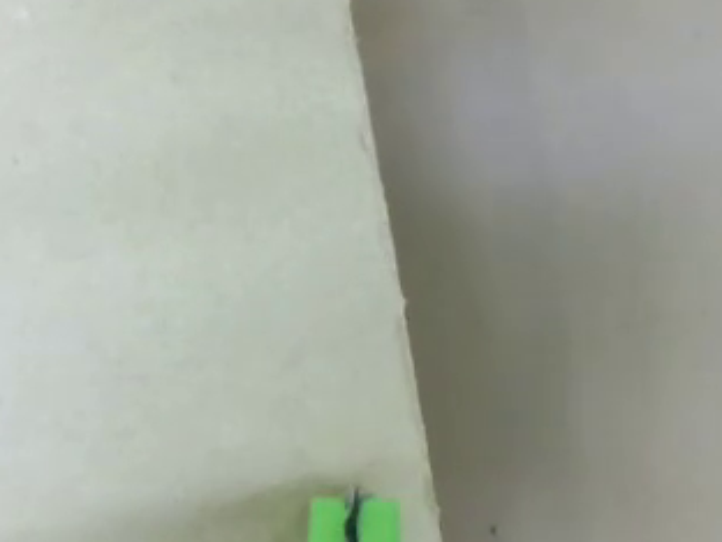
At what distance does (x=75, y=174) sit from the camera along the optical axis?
0.124 m

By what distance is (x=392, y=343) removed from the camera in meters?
0.137

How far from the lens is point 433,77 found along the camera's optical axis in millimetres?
201

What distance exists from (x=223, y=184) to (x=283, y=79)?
0.062 ft

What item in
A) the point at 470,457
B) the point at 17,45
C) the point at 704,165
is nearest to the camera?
the point at 17,45

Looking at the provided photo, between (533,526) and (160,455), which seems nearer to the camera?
(160,455)

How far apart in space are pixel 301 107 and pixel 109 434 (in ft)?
0.204

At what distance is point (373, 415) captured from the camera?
0.455ft

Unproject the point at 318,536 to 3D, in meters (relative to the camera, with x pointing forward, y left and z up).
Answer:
(0.125, 0.006, -0.041)

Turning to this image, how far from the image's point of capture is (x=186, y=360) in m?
0.132

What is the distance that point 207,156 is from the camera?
0.415 ft

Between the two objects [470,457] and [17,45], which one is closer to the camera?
[17,45]

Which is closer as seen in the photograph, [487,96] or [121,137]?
[121,137]

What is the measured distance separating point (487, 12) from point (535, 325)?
0.265 ft

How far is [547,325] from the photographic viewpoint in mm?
213

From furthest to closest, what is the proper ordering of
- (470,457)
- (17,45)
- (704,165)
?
(470,457)
(704,165)
(17,45)

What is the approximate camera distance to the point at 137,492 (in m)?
0.135

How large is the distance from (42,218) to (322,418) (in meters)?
0.057

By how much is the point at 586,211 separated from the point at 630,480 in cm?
7.7

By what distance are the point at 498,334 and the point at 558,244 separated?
0.028 m

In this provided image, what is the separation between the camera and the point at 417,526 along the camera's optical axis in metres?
0.144

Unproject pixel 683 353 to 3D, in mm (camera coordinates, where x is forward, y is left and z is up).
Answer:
(211, -87, -21)

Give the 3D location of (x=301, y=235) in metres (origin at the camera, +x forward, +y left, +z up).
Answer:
(0.131, 0.009, 0.006)
